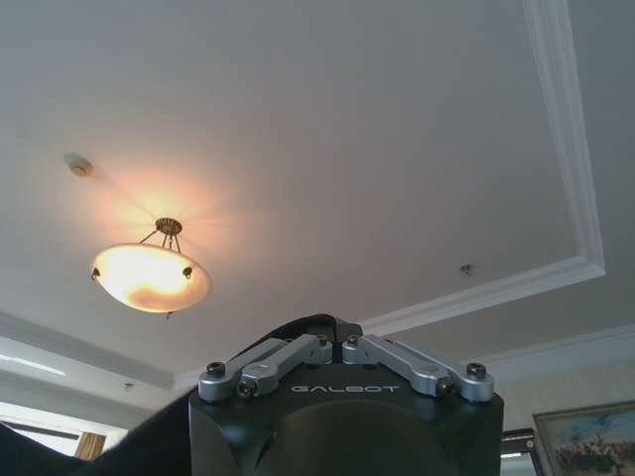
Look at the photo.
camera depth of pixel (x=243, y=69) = 144.5 centimeters.
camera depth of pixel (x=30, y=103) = 154.2 centimeters.
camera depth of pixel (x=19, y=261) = 236.3 centimeters.
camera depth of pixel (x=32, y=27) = 132.0 centimeters.
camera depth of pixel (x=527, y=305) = 263.0 centimeters.
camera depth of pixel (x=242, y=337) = 323.1 centimeters.
